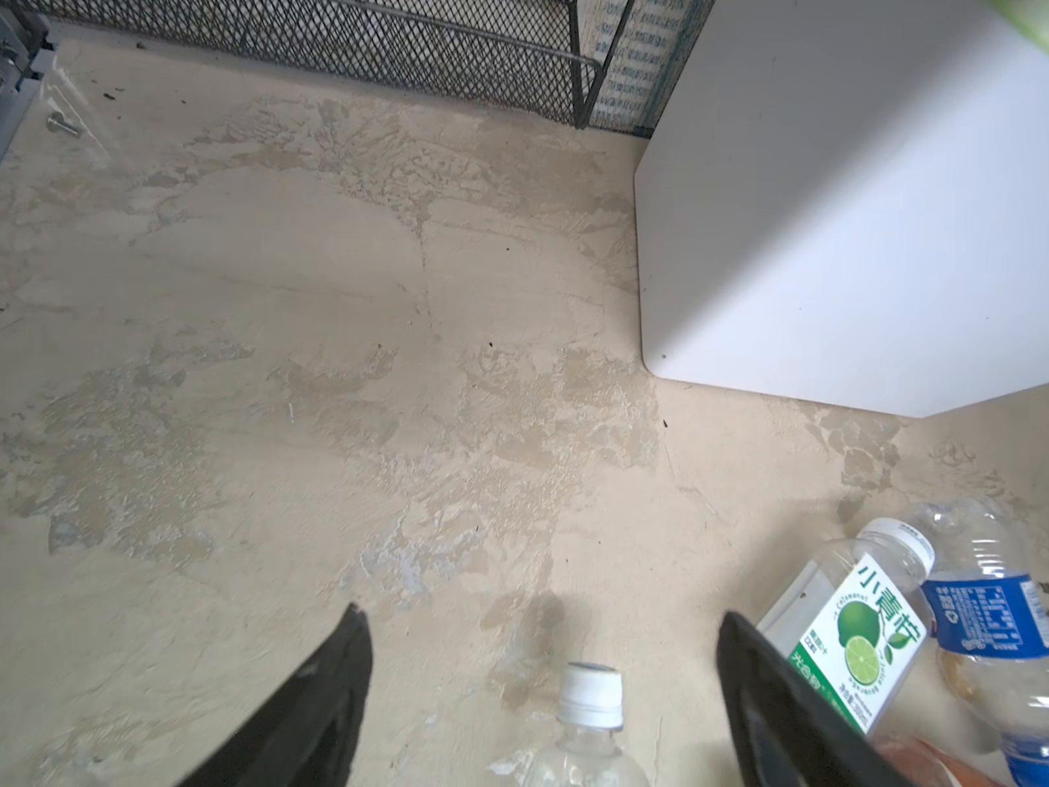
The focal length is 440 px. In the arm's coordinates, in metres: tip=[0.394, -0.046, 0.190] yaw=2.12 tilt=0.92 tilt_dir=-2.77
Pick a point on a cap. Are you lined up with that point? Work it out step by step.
Cap: at (592, 681)
Spot straight below the gripper: (468, 614)
Gap right in the picture ≈ 0.057 m
Gap up in the picture ≈ -0.027 m
Picture right, in the arm's axes = (cos(yaw), sin(yaw)) = (cos(2.12), sin(2.12)) = (-0.522, 0.853)
Picture up, in the arm's axes = (-sin(yaw), cos(yaw)) = (-0.853, -0.522)
Move = gap right · picture right + gap up · picture up = 0.057 · (-0.522, 0.853) + (-0.027) · (-0.853, -0.522) = (-0.007, 0.063) m
New position = tip + move = (0.394, -0.046) + (-0.007, 0.063) = (0.387, 0.017) m
Length of the move = √((-0.007)² + 0.063²) = 0.063 m
Lined up (within 0.02 m)? 0.063 ≥ 0.02, so no
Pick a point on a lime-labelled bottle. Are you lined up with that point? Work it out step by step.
Lime-labelled bottle: at (846, 624)
Spot straight below the gripper: (468, 614)
Gap right in the picture ≈ 0.214 m
Gap up in the picture ≈ -0.007 m
Picture right, in the arm's axes = (cos(yaw), sin(yaw)) = (cos(2.12), sin(2.12)) = (-0.522, 0.853)
Picture up, in the arm's axes = (-sin(yaw), cos(yaw)) = (-0.853, -0.522)
Move = gap right · picture right + gap up · picture up = 0.214 · (-0.522, 0.853) + (-0.007) · (-0.853, -0.522) = (-0.106, 0.186) m
New position = tip + move = (0.394, -0.046) + (-0.106, 0.186) = (0.288, 0.140) m
Length of the move = √((-0.106)² + 0.186²) = 0.214 m
Lined up (within 0.02 m)? 0.214 ≥ 0.02, so no
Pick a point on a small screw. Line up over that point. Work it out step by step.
Small screw: at (54, 121)
Spot straight below the gripper: (468, 614)
Gap right in the picture ≈ -0.291 m
Gap up in the picture ≈ 0.278 m
Picture right, in the arm's axes = (cos(yaw), sin(yaw)) = (cos(2.12), sin(2.12)) = (-0.522, 0.853)
Picture up, in the arm's axes = (-sin(yaw), cos(yaw)) = (-0.853, -0.522)
Move = gap right · picture right + gap up · picture up = -0.291 · (-0.522, 0.853) + 0.278 · (-0.853, -0.522) = (-0.085, -0.393) m
New position = tip + move = (0.394, -0.046) + (-0.085, -0.393) = (0.309, -0.439) m
Length of the move = √((-0.085)² + (-0.393)²) = 0.402 m
Already lined up (within 0.02 m)? 0.402 ≥ 0.02, so no
